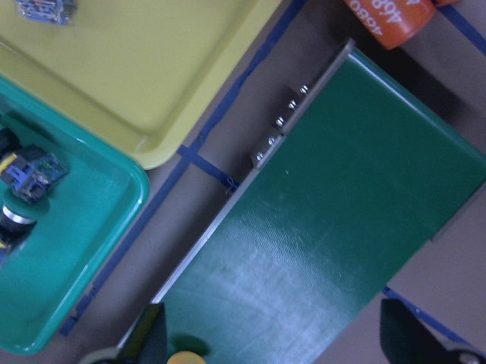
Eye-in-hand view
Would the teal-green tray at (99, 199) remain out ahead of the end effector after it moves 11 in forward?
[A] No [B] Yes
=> A
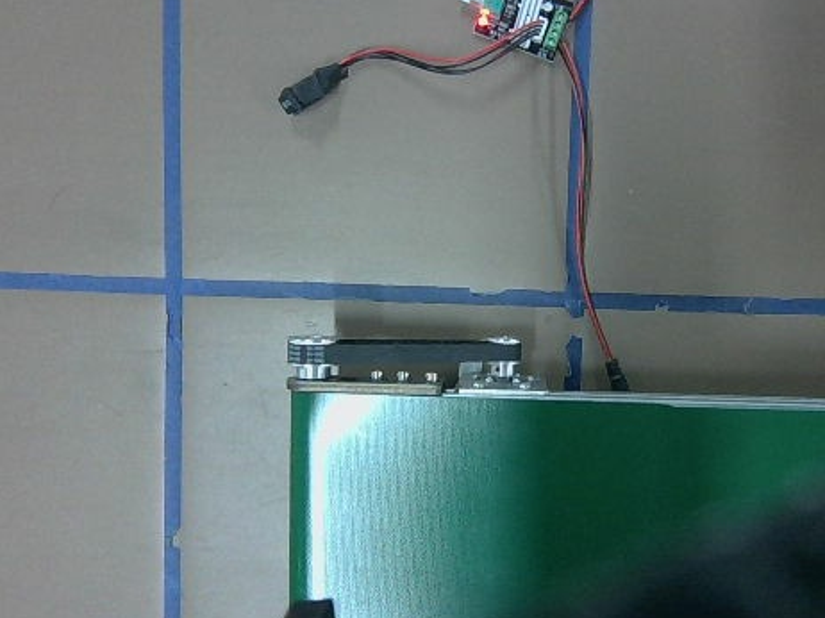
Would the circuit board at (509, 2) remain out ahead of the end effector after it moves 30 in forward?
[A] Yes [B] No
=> B
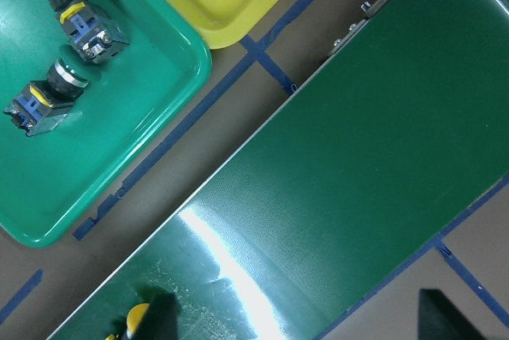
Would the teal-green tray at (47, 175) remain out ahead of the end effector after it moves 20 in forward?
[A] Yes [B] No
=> B
